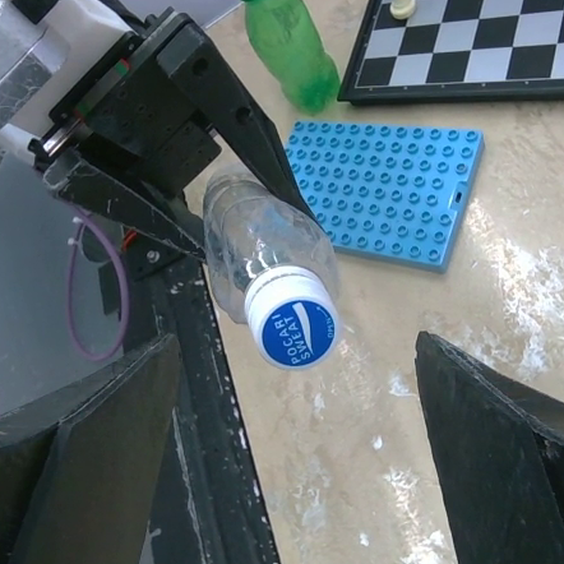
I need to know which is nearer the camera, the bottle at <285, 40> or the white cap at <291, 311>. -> the white cap
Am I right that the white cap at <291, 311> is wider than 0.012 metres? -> yes
